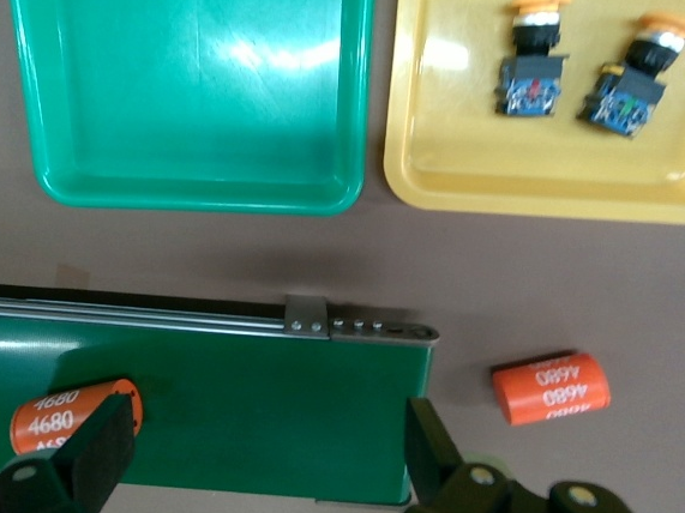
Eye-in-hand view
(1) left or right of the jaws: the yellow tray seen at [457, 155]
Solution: Right.
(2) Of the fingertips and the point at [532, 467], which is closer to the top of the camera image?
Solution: The fingertips.
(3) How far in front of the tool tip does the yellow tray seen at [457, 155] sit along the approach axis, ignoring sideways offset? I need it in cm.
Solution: 21.1 centimeters.
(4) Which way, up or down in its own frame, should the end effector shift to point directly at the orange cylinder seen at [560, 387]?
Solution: Down.
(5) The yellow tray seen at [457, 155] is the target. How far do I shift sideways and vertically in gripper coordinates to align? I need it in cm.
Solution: Right by 13.3 centimeters, up by 10.3 centimeters.
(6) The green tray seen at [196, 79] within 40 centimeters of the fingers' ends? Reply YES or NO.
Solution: YES.
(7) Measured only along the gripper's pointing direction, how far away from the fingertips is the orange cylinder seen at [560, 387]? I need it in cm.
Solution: 21.0 centimeters.
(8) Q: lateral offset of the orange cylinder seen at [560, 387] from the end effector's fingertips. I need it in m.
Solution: Right by 0.228 meters.
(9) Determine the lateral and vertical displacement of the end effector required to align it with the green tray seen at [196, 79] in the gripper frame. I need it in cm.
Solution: Left by 7.0 centimeters, up by 15.9 centimeters.
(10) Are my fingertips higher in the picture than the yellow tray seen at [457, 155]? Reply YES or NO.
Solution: NO.
